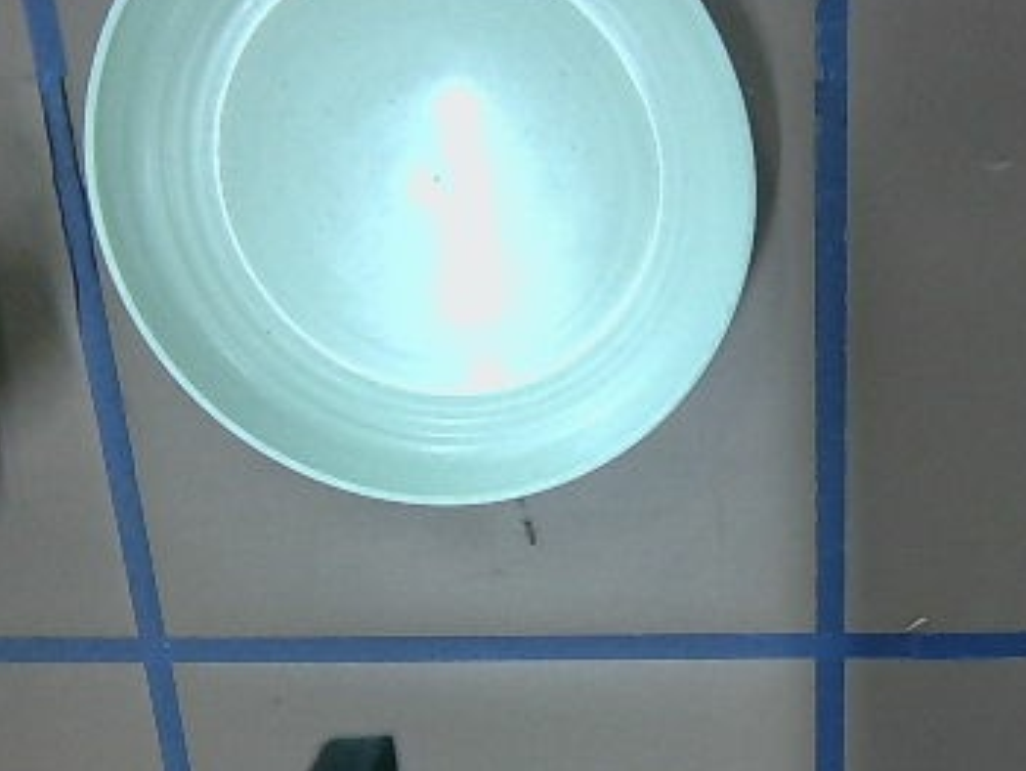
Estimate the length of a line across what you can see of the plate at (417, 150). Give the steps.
Real span ~ 19.4 cm
Opposite edges: (86, 165), (751, 165)
Span in the image = 751 - 86 = 665 px
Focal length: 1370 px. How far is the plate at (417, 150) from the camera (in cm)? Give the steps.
Distance from the camera = focal length * real span / span in the image = 1370 * 19.4 / 665 = 40.0 cm
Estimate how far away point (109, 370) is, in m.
0.449
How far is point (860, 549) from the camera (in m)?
0.460
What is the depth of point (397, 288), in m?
0.428
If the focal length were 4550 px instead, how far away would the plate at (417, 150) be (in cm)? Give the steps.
Distance from the camera = focal length * real span / span in the image = 4550 * 19.4 / 665 = 132.7 cm
